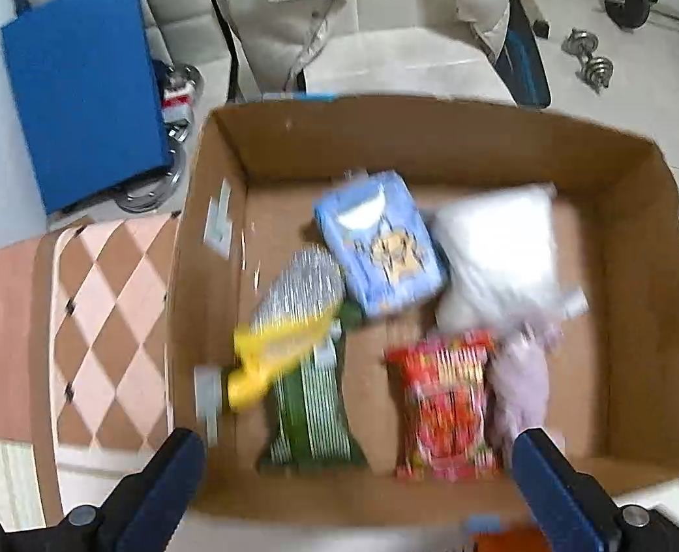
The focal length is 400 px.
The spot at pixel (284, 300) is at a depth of 237 millimetres.
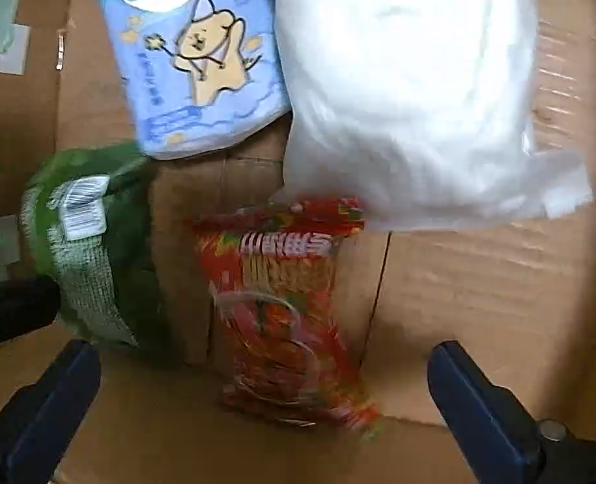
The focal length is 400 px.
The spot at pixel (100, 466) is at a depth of 118 millimetres.
